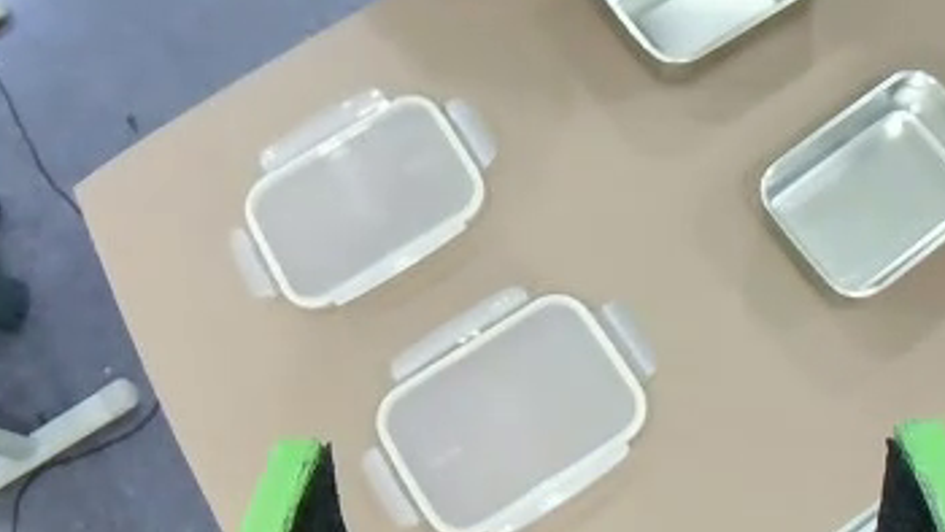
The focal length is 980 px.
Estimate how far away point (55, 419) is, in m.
1.507
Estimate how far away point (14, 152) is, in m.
1.788
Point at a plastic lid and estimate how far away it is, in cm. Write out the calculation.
Location: (387, 184)
Endpoints: (268, 266), (460, 140)
Size in the image = √((460 - 268)² + (266 - 140)²) = 230 px
True size ≈ 19.1 cm
Distance from the camera = focal length × true size / size in the image = 980 × 19.1 / 230 = 81.4 cm
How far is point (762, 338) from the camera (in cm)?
74.8
